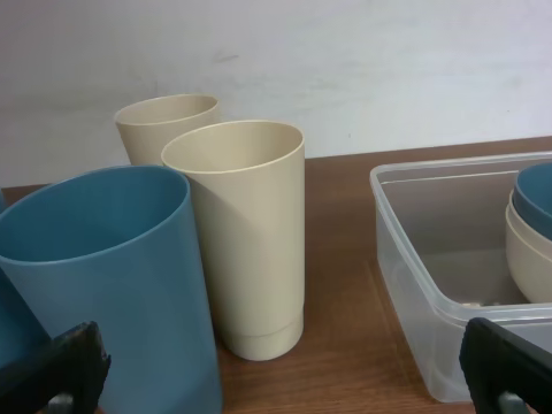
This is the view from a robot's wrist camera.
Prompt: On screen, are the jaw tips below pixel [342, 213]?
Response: yes

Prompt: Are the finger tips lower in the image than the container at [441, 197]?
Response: yes

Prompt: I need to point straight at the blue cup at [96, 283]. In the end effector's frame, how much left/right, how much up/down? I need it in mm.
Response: left: 83 millimeters, then down: 29 millimeters

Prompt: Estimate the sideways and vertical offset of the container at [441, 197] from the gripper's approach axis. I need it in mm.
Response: right: 147 millimeters, then down: 77 millimeters

